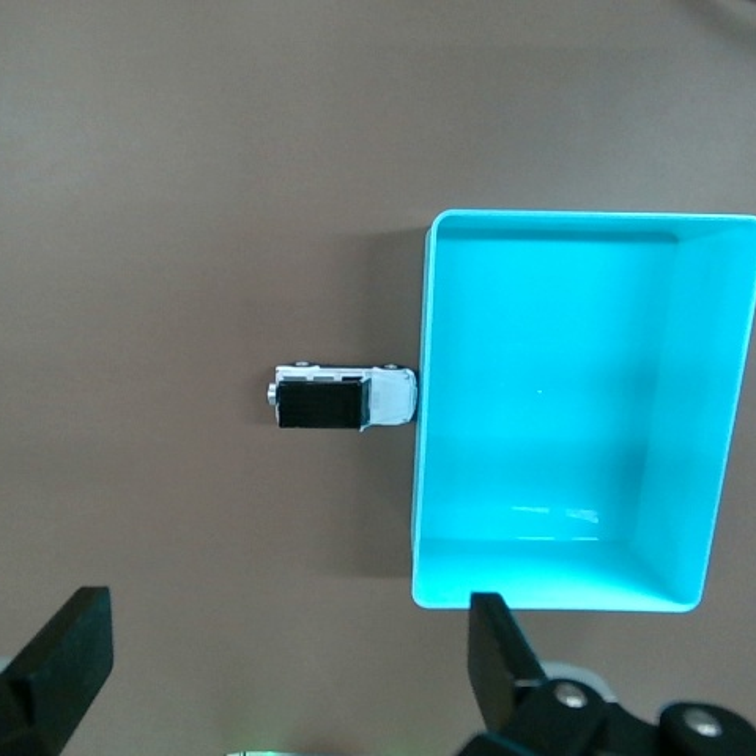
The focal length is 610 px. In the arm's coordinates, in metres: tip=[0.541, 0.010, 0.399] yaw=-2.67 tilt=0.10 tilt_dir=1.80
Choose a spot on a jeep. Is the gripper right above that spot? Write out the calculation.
Jeep: at (340, 397)
Where the gripper would land: (330, 350)
Error right in the image ≈ 0.010 m
Error up in the image ≈ -0.032 m
Image right, in the arm's axes = (cos(yaw), sin(yaw)) = (cos(-2.67), sin(-2.67)) = (-0.891, -0.454)
Image up, in the arm's axes = (-sin(yaw), cos(yaw)) = (0.454, -0.891)
Move = error right · image right + error up · image up = 0.010 · (-0.891, -0.454) + (-0.032) · (0.454, -0.891) = (-0.023, 0.024) m
New position = tip + move = (0.541, 0.010) + (-0.023, 0.024) = (0.518, 0.034) m
Distance to move = √((-0.023)² + 0.024²) = 0.033 m
Lined up (within 0.02 m)? 0.033 ≥ 0.02, so no
